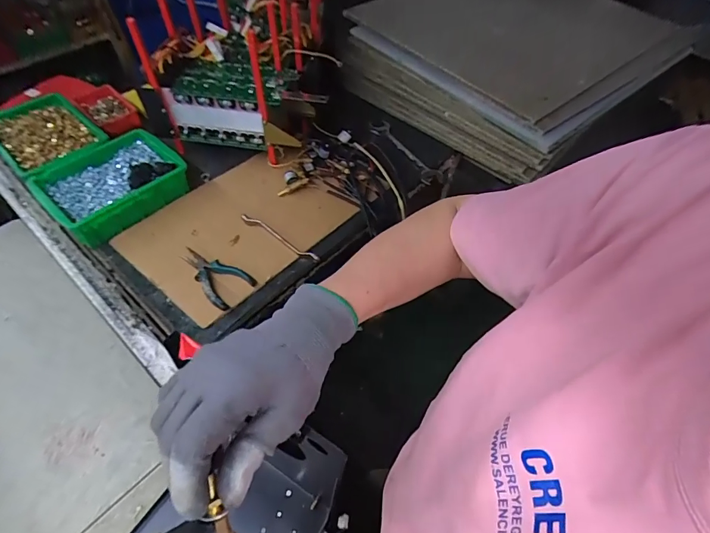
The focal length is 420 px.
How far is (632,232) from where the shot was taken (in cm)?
22.6

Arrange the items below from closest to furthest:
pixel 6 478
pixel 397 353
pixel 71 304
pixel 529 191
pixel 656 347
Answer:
pixel 656 347
pixel 529 191
pixel 6 478
pixel 71 304
pixel 397 353

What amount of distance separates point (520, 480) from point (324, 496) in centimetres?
39.1

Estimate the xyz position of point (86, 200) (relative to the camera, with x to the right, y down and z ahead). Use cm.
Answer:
(-49.5, -12.2, 76.5)

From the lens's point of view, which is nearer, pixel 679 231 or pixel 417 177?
pixel 679 231

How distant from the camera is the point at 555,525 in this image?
0.688 ft

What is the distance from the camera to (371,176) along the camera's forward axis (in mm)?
856

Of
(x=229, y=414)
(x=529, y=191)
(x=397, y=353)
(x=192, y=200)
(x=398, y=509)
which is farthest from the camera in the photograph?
(x=397, y=353)

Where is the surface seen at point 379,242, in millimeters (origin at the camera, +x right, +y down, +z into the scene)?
(22, -21, 366)

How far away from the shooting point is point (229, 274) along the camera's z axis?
0.721 m

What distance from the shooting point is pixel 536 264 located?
29.6 centimetres

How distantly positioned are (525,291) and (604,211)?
84mm

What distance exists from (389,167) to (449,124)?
18.1 cm

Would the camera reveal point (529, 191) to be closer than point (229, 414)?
No

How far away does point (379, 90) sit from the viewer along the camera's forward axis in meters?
0.944

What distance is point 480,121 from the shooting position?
33.24 inches

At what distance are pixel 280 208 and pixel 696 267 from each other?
2.379 feet

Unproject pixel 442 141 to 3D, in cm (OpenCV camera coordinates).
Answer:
(20.1, -28.6, 94.9)

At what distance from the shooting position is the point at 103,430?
0.599 metres

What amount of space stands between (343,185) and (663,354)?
27.87 inches

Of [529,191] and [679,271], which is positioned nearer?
[679,271]

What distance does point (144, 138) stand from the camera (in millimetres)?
818

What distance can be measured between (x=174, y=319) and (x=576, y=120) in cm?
85.8
